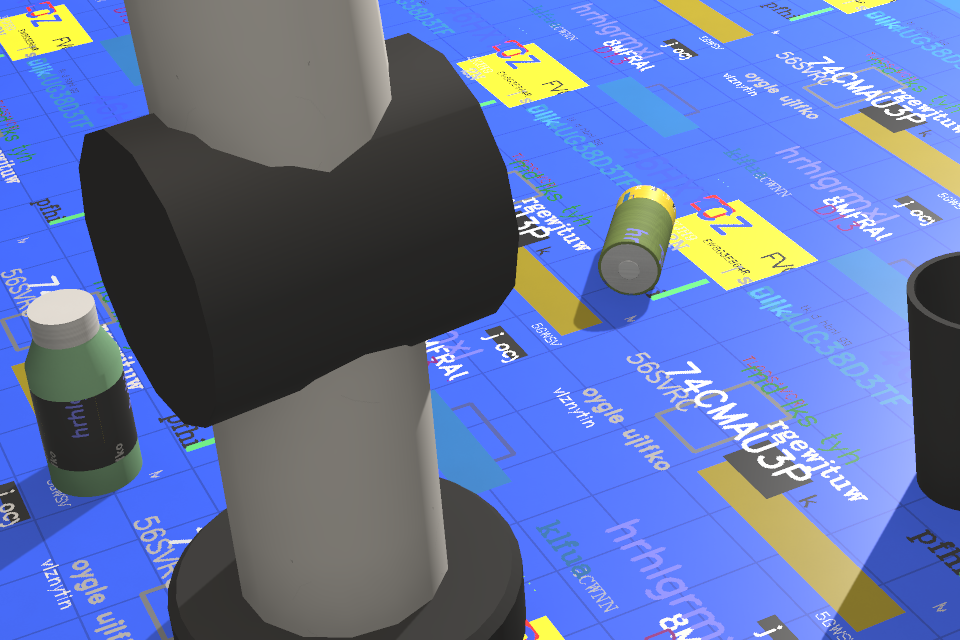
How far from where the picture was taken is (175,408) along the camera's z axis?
26.31 inches

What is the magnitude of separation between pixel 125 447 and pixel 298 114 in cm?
30.1

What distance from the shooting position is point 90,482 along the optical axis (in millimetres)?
861

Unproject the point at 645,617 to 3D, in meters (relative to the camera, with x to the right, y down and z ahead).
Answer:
(0.068, 0.122, 0.771)

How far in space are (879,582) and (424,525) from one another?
0.656 ft

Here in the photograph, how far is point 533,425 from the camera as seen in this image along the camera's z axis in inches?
35.00

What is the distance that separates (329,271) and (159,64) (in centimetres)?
8.7

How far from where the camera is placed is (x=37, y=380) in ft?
2.740

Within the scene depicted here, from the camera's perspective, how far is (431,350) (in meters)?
0.949

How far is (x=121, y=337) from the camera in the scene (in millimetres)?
980

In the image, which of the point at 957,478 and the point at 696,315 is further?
the point at 696,315

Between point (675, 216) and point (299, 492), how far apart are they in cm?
39.1

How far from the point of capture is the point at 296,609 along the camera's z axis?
28.20 inches

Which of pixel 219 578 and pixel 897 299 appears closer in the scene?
pixel 219 578

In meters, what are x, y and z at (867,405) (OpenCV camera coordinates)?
(0.183, 0.040, 0.885)

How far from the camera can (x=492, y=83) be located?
1.207m

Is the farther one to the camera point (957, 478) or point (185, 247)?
point (957, 478)
